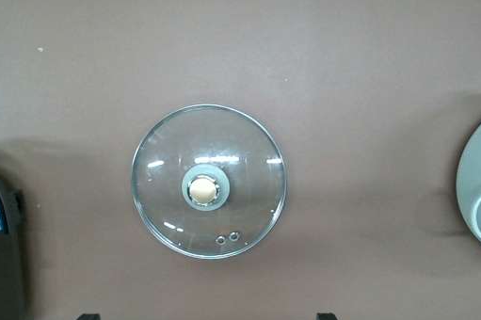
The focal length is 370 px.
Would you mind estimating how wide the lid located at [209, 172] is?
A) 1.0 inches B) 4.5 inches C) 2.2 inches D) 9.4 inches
D
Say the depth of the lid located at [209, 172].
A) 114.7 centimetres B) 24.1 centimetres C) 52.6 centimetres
C
